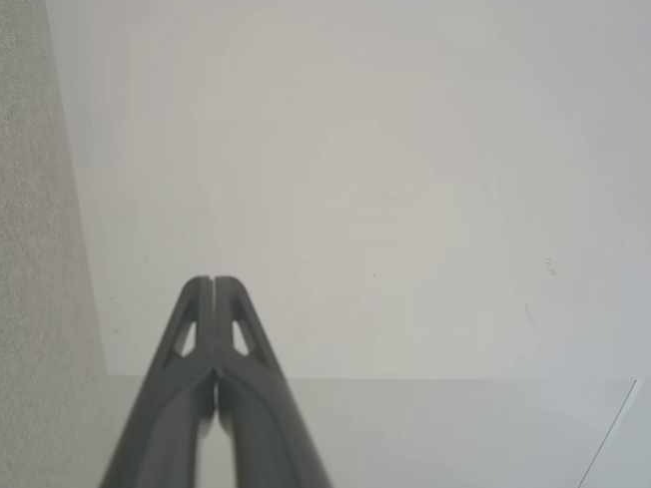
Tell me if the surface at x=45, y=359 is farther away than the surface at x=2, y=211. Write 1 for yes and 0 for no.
1
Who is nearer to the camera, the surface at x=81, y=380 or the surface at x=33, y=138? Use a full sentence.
Out of the surface at x=81, y=380 and the surface at x=33, y=138, closest to the camera is the surface at x=33, y=138.
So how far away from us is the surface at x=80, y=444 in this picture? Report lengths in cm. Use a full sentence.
Relative to the camera, the surface at x=80, y=444 sits at a depth of 40.5 cm.
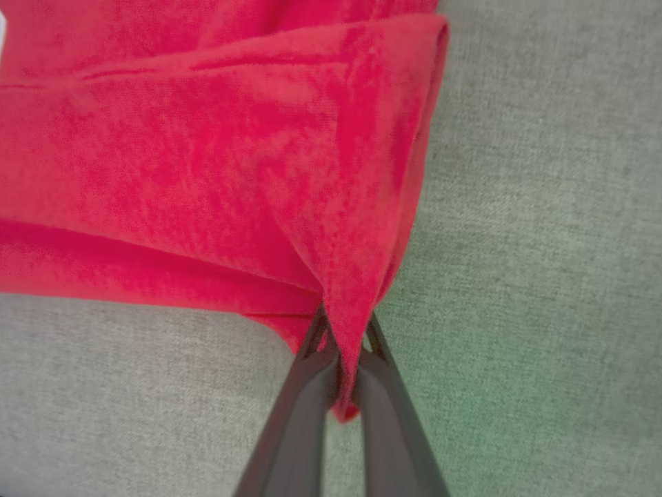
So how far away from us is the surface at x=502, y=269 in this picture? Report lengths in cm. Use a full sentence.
Relative to the camera, the surface at x=502, y=269 sits at a depth of 10.2 cm.
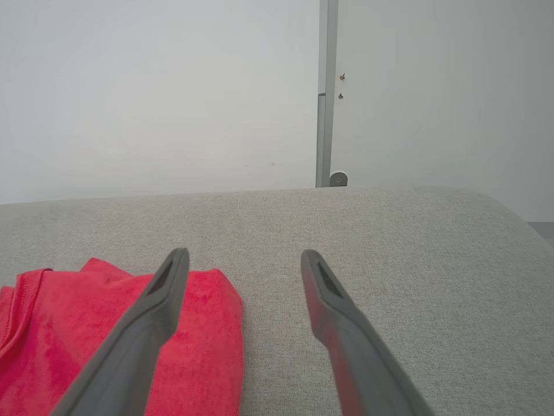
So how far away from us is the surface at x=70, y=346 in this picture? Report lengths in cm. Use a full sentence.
Relative to the camera, the surface at x=70, y=346 sits at a depth of 19.0 cm.
